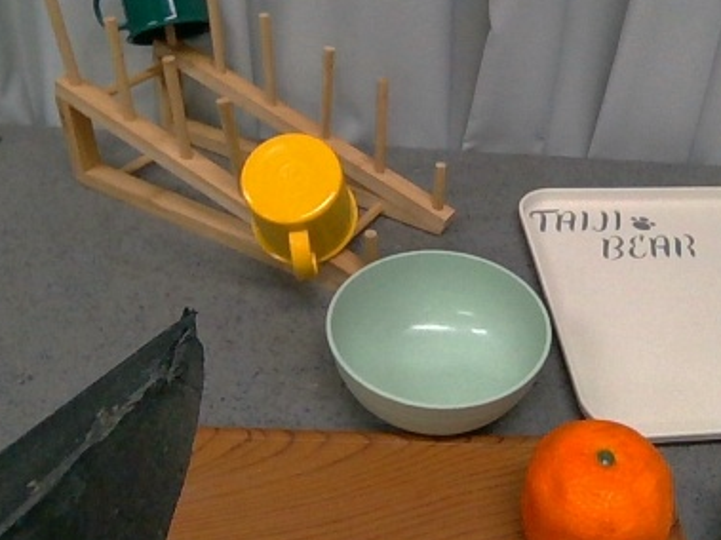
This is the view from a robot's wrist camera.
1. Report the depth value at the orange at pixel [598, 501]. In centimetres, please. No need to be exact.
around 34 centimetres
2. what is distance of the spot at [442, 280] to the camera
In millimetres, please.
around 516 millimetres
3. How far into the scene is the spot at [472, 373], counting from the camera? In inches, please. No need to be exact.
around 19 inches
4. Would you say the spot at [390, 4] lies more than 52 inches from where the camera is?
no
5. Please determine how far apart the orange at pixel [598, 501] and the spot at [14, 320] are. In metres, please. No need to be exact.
around 0.41 metres
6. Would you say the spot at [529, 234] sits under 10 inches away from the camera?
no
